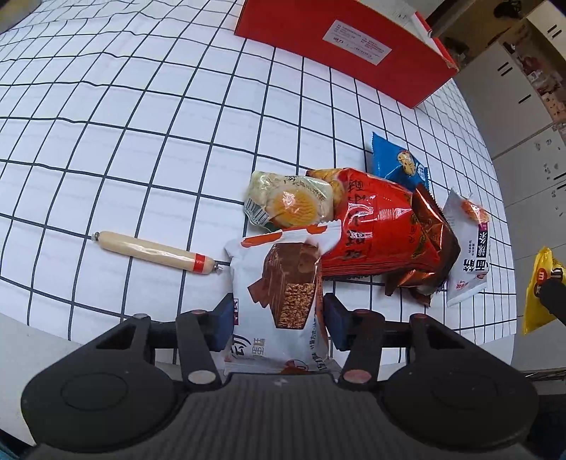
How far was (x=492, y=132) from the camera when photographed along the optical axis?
57.82 inches

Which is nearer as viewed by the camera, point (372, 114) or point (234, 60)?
point (234, 60)

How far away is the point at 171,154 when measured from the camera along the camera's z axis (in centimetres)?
18.2

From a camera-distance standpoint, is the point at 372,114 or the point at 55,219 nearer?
the point at 55,219

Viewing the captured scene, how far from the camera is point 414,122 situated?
0.319 metres

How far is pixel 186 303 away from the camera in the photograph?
6.25 inches

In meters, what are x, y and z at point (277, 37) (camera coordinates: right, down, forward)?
(-0.001, -0.232, 0.247)

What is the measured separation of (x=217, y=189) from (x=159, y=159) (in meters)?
0.051

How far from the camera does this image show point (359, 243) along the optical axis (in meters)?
0.159

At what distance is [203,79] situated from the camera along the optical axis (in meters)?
0.212

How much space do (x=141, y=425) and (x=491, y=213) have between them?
1.684 ft

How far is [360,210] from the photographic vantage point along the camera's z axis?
15.9cm

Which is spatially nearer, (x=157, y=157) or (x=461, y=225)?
(x=157, y=157)

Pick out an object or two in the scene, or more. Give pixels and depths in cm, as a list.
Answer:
- white cake packet (279, 283): 13.1 cm
- red snack bag (375, 230): 15.8 cm

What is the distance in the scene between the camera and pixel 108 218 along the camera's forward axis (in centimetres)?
15.4

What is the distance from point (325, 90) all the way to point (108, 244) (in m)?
0.265

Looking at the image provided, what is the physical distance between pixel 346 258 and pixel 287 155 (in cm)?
10.6

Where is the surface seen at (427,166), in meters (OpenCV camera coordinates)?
(0.193, -0.090, 0.297)
